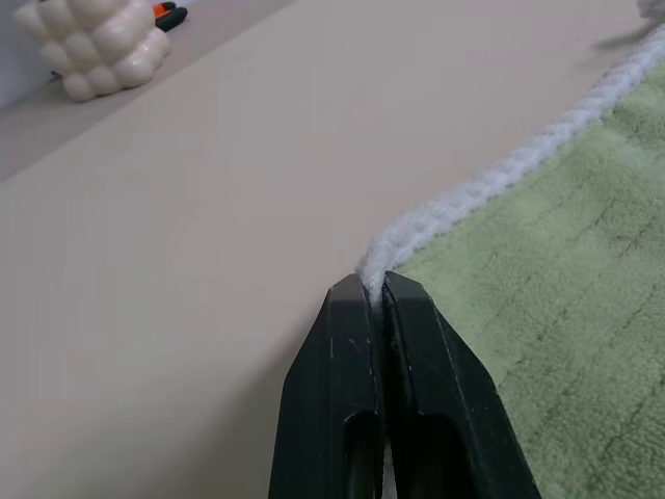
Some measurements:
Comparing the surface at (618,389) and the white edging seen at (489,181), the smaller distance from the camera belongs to the surface at (618,389).
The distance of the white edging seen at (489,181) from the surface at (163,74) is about 13.7 inches.
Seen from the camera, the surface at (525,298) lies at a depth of 4.0 inches.
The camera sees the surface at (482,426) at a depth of 2.3 inches.
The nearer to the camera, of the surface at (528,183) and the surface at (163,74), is the surface at (528,183).
